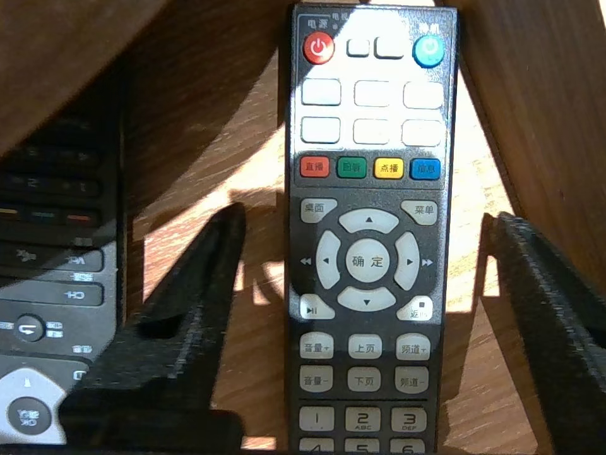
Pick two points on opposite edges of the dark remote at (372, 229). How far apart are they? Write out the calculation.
Physical size ≈ 3.4 cm
Endpoints: (287, 226), (447, 232)
Apparent size = √((447 - 287)² + (232 - 226)²) = 160 px
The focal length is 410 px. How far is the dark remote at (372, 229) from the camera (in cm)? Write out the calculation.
Depth = focal length × physical size / apparent size = 410 × 3.4 / 160 = 8.7 cm
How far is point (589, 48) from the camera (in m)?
0.072
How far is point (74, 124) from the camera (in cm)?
11.6
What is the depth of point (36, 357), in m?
0.122
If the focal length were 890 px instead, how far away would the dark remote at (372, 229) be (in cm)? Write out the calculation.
Depth = focal length × physical size / apparent size = 890 × 3.4 / 160 = 18.9 cm
